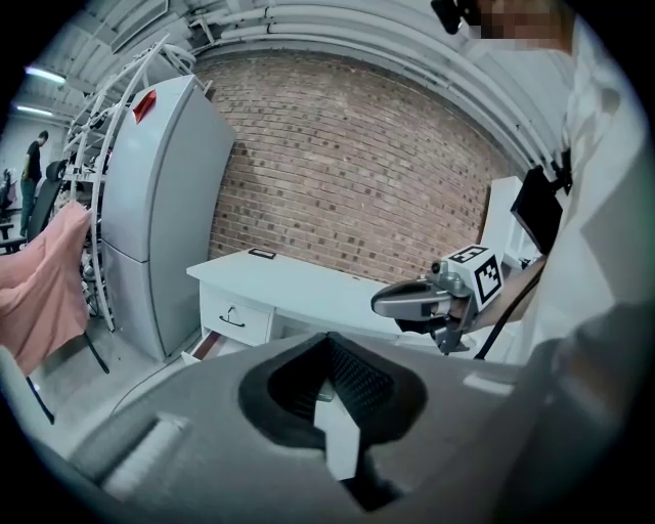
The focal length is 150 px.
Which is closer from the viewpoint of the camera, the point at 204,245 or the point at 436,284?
the point at 436,284

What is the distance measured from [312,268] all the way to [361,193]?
607mm

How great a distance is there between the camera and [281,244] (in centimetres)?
104.4

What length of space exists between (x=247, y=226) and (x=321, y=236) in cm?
53.5

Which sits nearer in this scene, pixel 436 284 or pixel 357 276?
pixel 436 284

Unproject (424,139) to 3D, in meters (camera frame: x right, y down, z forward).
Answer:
(0.761, -0.957, 0.923)

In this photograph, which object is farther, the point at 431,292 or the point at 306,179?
the point at 306,179

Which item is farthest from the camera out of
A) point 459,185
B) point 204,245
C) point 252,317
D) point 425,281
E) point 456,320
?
point 459,185

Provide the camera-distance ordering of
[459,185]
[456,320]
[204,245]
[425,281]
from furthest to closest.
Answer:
1. [459,185]
2. [204,245]
3. [425,281]
4. [456,320]

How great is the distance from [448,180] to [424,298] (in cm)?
138.5

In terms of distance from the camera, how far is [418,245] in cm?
109.5

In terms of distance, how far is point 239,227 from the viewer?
1.006 metres

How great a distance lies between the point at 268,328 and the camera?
556mm

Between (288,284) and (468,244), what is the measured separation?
153.4 cm

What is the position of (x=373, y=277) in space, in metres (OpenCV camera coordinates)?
(0.337, 0.132, 1.127)

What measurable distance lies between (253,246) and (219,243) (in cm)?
28.4

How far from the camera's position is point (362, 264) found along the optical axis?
1.101m

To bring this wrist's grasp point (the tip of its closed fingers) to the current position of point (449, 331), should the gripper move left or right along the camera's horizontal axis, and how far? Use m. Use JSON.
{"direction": "right", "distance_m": 0.171}

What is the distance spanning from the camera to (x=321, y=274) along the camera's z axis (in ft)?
2.978

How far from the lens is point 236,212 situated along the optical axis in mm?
983

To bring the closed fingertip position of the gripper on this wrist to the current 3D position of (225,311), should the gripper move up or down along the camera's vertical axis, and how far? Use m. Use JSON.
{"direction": "down", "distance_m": 0.154}

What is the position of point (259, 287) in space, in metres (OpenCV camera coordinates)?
(-0.252, 0.099, 0.537)

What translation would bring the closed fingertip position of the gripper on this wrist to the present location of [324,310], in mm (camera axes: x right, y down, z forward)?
(-19, 123, 416)

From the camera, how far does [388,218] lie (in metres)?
1.043

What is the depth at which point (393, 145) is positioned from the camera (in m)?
0.933

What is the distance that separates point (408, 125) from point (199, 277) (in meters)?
1.616

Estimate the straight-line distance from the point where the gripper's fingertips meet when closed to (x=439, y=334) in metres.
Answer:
0.183
